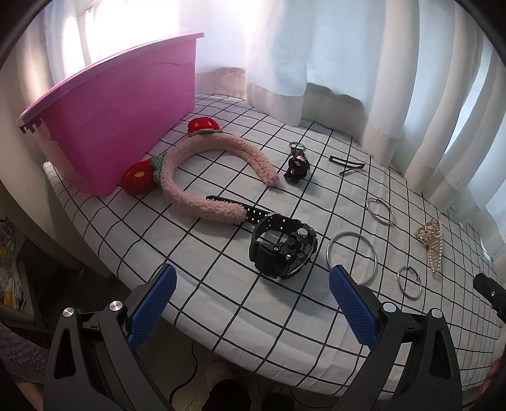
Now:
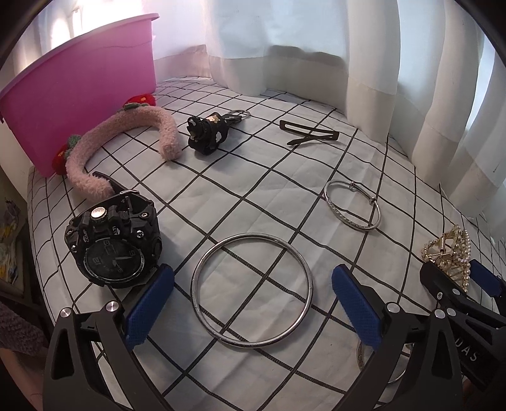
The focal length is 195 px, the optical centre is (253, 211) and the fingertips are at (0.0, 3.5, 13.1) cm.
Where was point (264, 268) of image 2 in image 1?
[354, 248]
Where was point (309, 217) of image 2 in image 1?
[364, 220]
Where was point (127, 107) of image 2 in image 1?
[203, 132]
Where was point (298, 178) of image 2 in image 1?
[352, 198]
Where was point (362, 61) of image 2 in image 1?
[382, 116]
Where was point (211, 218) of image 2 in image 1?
[321, 226]
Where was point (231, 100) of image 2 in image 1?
[281, 130]
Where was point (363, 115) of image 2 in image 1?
[377, 151]
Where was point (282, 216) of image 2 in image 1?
[353, 221]
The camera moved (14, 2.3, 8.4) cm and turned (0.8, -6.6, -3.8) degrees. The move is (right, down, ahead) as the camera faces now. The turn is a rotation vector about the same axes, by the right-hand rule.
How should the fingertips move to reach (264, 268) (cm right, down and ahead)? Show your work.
Match in image 1: (354, 248)
Lens distortion: too large to triangulate
Depth by eye: about 11.6 cm
Right of the camera = (x - centre x) * depth / focal length = (264 - 253) * 11.6 / 195 = 0.7 cm
Down from the camera = (y - centre y) * depth / focal length = (268 - 211) * 11.6 / 195 = 3.4 cm
Offset = (right, down, depth) - fingertips = (0.7, 3.4, 11.6) - (0.0, 3.5, 13.1) = (0.7, -0.1, -1.5) cm
Between the fingers? yes
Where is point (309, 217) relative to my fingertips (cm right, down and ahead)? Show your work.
Match in image 1: (364, 220)
Lens distortion: too large to triangulate
Depth by eye: about 13.8 cm
Right of the camera: about 4.1 cm
Down from the camera: about 0.5 cm
Offset = (right, down, depth) - fingertips = (4.1, 0.5, 13.8) - (0.0, 3.5, 13.1) = (4.1, -3.0, 0.7) cm
Between the fingers? no
